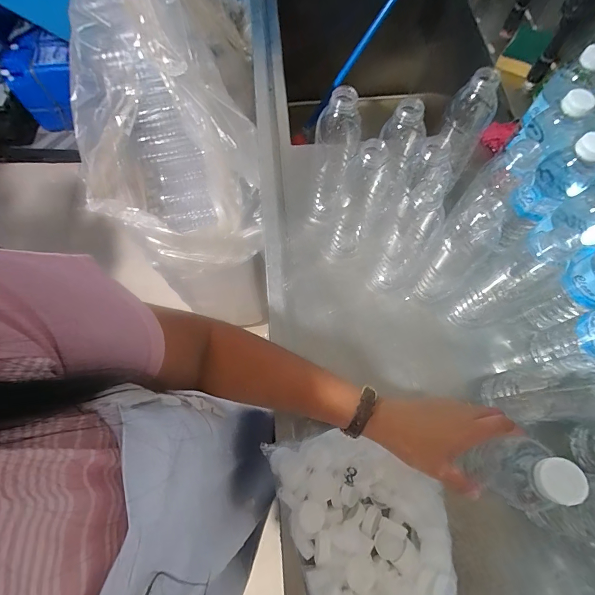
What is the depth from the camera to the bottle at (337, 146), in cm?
49.7
